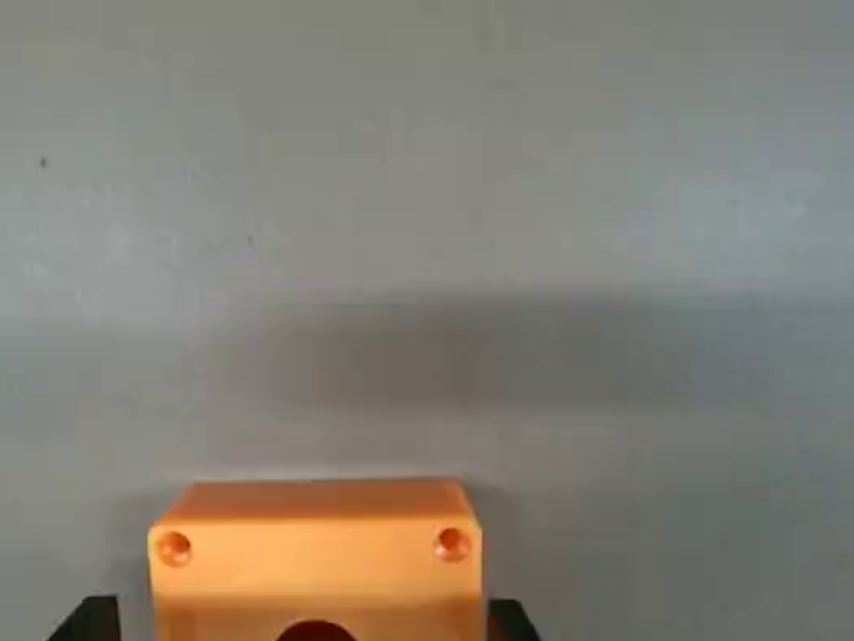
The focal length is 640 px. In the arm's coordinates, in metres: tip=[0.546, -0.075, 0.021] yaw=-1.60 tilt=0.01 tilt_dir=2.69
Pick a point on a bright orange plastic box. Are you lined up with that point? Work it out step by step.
Bright orange plastic box: pixel (317, 631)
Going straight down, the gripper lands at: (306, 608)
Offset right in the picture ≈ 0.003 m
Offset up in the picture ≈ -0.005 m
Picture right, in the arm's axes = (cos(yaw), sin(yaw)) = (cos(-1.60), sin(-1.60)) = (-0.029, -1.000)
Picture up, in the arm's axes = (-sin(yaw), cos(yaw)) = (1.000, -0.029)
Move = offset right × picture right + offset up × picture up = 0.003 × (-0.029, -1.000) + (-0.005) × (1.000, -0.029) = (-0.005, -0.003) m
Goal = tip + move = (0.546, -0.075) + (-0.005, -0.003) = (0.541, -0.078) m
Length of the move = √((-0.005)² + (-0.003)²) = 0.006 m
Lined up (within 0.02 m)? 0.006 < 0.02, so yes
